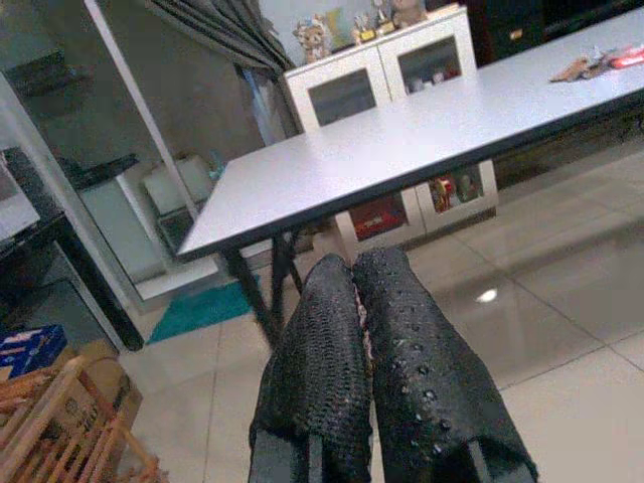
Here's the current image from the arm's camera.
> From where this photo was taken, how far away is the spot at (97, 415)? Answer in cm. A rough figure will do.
Roughly 110 cm.
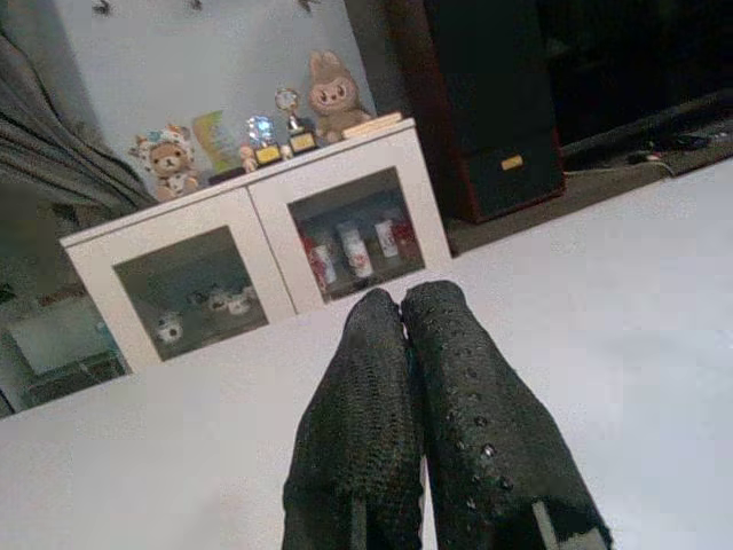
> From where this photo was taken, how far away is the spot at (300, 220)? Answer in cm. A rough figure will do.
Roughly 93 cm.
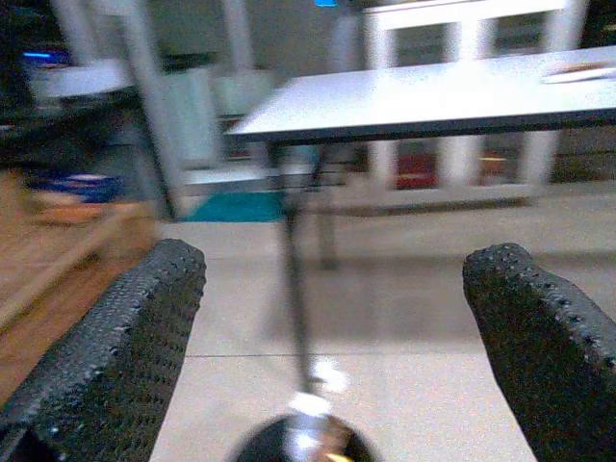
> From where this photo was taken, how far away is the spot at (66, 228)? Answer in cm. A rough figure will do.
Roughly 96 cm.
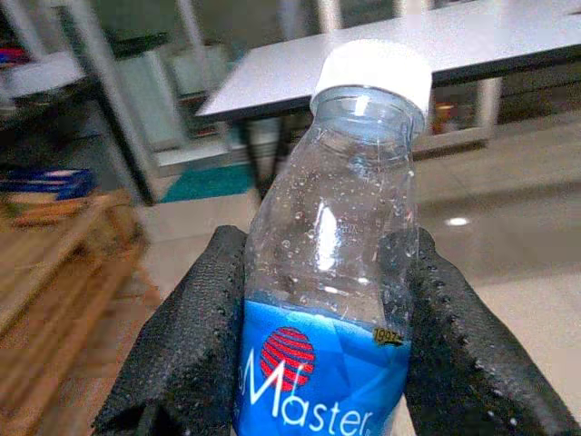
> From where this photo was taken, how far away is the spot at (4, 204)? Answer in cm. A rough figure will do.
Roughly 103 cm.
